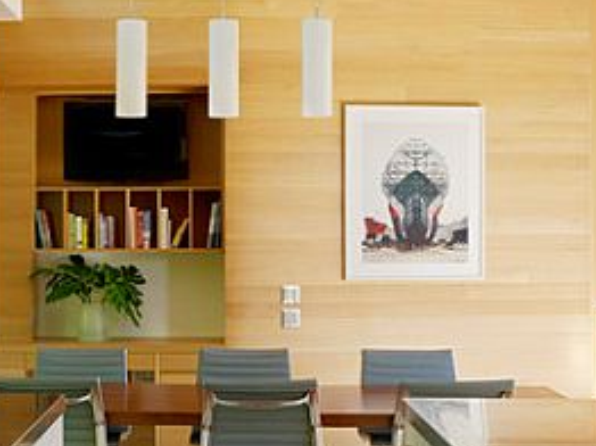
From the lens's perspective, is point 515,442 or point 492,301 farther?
point 492,301

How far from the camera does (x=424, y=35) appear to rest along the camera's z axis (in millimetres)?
7058

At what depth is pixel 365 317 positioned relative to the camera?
23.1 feet

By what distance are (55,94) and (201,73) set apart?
0.95 metres

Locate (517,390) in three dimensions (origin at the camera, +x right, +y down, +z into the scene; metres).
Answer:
(1.04, 0.80, 5.79)

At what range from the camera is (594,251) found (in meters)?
7.30

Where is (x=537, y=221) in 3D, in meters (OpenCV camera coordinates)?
(1.41, -0.01, 7.16)

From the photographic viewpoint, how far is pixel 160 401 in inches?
199

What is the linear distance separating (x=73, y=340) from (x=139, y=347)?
0.54 metres

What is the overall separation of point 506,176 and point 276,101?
1.44 metres

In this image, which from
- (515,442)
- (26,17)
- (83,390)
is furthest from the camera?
(26,17)

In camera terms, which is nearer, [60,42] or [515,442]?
[515,442]

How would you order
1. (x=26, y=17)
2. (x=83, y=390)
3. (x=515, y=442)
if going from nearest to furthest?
(x=515, y=442) → (x=83, y=390) → (x=26, y=17)

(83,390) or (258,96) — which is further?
(258,96)

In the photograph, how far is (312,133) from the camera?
6982mm

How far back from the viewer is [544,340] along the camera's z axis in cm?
717

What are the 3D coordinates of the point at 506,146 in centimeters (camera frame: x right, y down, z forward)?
(122, -45, 713)

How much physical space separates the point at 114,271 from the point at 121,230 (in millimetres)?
285

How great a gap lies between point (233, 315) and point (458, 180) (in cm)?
156

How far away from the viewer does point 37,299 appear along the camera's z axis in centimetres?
724

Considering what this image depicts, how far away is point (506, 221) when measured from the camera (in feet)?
23.4

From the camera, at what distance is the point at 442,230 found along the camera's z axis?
708 cm

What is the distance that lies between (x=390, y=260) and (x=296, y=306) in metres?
0.62
